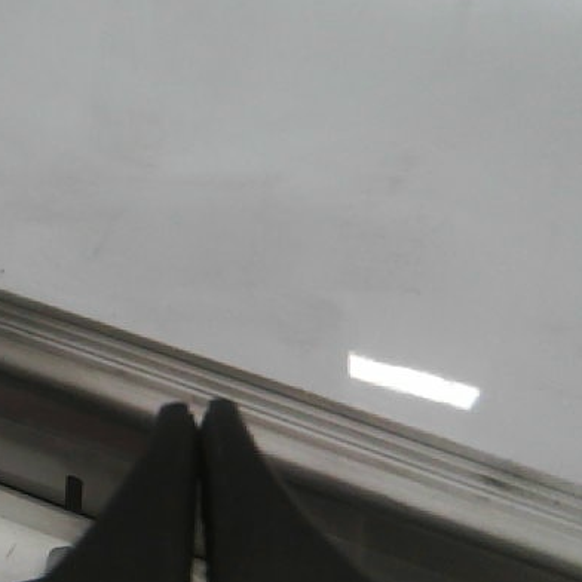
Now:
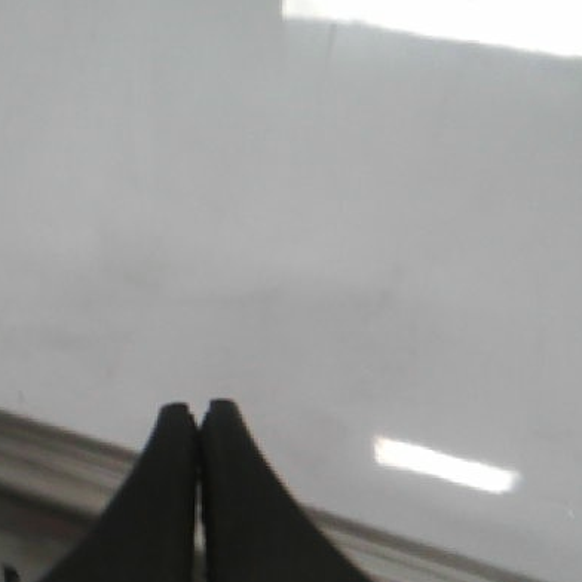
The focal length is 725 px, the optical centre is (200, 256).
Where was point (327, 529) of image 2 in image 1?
[314, 411]
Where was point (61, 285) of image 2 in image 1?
[45, 154]
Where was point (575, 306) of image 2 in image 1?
out of view
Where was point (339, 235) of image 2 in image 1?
[346, 110]
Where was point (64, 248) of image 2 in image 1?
[48, 114]
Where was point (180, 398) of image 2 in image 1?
[169, 277]
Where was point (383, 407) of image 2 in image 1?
[380, 292]
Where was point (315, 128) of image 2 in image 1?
out of view
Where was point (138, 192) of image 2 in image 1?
[131, 55]
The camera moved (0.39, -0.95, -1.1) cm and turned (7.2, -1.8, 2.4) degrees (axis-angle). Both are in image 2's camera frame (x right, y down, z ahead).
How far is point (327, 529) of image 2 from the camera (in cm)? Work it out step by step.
Same point in image 1: (314, 411)
Lens distortion: small
With the camera's turn undone = (314, 411) rotated by (-7.2, 1.8, -2.4) degrees = (351, 505)
Shift in x = 351 - 327 = 24 px
Pixels from centre = 351 - 200 = 151 px
Depth = (focal length · move right - pixels from centre · move ahead) / shift = (725 · 0.39 - 151 · (-1.1)) / 24 = (282.75 - (-166.1)) / 24 = 448.85 / 24 = 18.7 cm
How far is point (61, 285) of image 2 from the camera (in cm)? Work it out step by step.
Same point in image 1: (45, 154)
Lens distortion: small
With the camera's turn undone = (45, 154) rotated by (-7.2, 1.8, -2.4) degrees = (68, 252)
Shift in y = 252 - 285 = -33 px
Pixels from centre = 252 - 256 = -4 px
Depth = (focal length · move down - pixels from centre · move ahead) / shift = (725 · (-0.95) - (-4) · (-1.1)) / (-33) = (-688.75 - 4.4) / (-33) = -693.15 / (-33) = 21.0 cm
